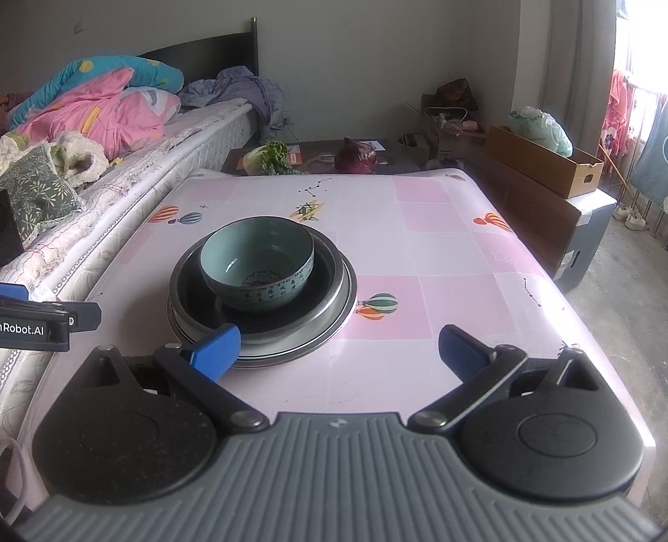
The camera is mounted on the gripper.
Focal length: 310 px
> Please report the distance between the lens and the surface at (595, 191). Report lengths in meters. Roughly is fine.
Depth: 0.83 meters.
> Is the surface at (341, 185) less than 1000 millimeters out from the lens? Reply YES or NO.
YES
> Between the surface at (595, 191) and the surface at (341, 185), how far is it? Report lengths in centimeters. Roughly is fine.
Around 97 centimeters, point to point.
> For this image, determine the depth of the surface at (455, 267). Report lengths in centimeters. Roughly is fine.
38 centimeters from the camera.
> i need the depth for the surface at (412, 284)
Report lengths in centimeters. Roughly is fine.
Maybe 36 centimeters.
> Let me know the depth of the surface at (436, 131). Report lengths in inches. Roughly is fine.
Somewhere near 64 inches.
